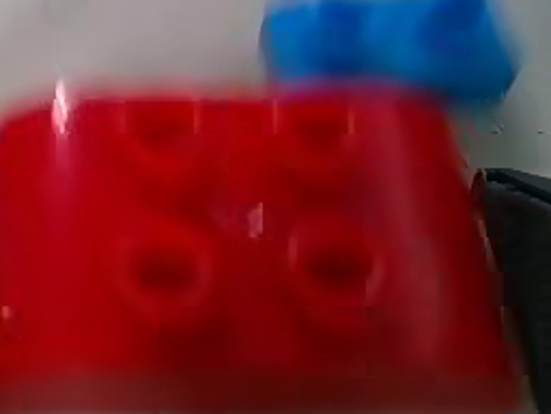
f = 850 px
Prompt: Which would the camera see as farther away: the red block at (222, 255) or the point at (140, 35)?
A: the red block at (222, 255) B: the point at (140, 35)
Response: B

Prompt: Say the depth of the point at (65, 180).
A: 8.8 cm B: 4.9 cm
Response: A

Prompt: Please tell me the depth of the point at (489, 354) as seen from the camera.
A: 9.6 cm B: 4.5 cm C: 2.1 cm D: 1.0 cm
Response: A

